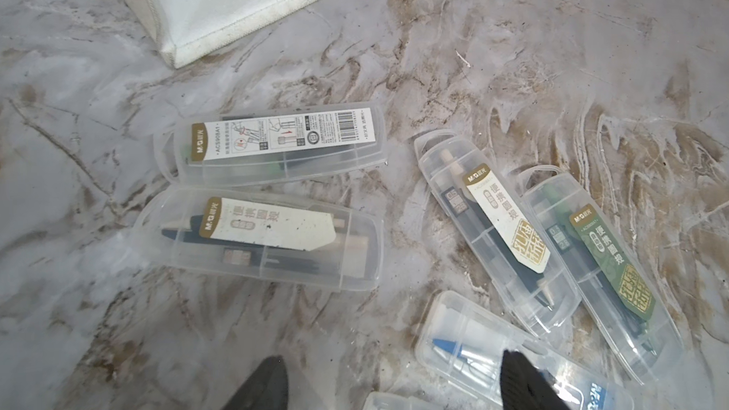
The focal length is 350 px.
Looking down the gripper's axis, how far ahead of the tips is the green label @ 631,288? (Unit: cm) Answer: Roughly 10.4 cm ahead of the tips.
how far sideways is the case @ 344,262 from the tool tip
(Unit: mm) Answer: From here, 34 mm left.
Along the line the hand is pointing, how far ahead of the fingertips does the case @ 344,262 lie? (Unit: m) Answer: It's 0.106 m.
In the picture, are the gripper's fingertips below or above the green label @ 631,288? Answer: The gripper's fingertips appear below the green label @ 631,288 in the picture.
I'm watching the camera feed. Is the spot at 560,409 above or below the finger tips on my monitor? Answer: The spot at 560,409 appears below the finger tips in the photo.
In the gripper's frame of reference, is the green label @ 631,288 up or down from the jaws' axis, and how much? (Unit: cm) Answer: It's 7.2 cm down.
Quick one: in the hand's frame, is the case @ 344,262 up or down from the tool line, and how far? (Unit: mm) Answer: Move the gripper 54 mm down.
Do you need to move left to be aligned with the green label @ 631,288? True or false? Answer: False
